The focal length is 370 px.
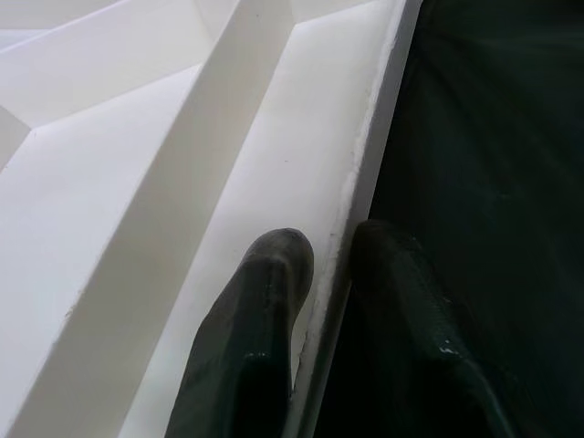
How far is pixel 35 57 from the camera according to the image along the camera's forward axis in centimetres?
23.1

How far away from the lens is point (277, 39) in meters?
0.203

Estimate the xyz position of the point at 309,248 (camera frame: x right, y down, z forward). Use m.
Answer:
(0.003, 0.007, 0.089)

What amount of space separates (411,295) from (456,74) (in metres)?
0.118

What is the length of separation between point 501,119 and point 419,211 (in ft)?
0.151

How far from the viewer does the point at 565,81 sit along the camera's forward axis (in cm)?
13.1

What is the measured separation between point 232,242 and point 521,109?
117mm

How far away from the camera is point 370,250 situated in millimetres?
81

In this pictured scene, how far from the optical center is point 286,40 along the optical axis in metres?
0.211

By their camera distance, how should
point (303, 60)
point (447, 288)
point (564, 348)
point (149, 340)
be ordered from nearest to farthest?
point (447, 288)
point (564, 348)
point (149, 340)
point (303, 60)

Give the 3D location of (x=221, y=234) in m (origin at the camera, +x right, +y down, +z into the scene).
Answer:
(-0.033, 0.007, 0.157)

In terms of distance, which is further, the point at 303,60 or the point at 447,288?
the point at 303,60

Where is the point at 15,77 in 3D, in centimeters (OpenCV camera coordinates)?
(-18.2, -9.1, 23.7)

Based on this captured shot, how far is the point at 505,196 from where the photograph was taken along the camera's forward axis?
117 mm

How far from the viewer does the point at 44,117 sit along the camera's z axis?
25.6cm

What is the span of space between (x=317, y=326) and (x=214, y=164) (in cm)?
10.6

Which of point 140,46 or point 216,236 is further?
point 140,46

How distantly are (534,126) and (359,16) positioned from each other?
113mm

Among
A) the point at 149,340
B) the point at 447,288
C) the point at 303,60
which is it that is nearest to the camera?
the point at 447,288

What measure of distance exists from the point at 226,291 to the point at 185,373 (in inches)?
0.64

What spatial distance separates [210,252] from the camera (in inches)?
6.00

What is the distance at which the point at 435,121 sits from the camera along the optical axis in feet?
0.458

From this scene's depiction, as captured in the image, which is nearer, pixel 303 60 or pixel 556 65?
pixel 556 65
